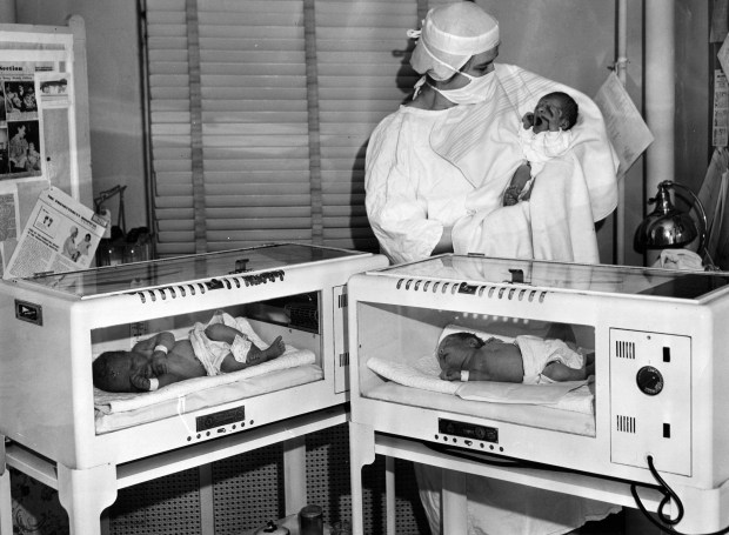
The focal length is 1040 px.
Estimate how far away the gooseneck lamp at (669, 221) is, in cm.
253.9
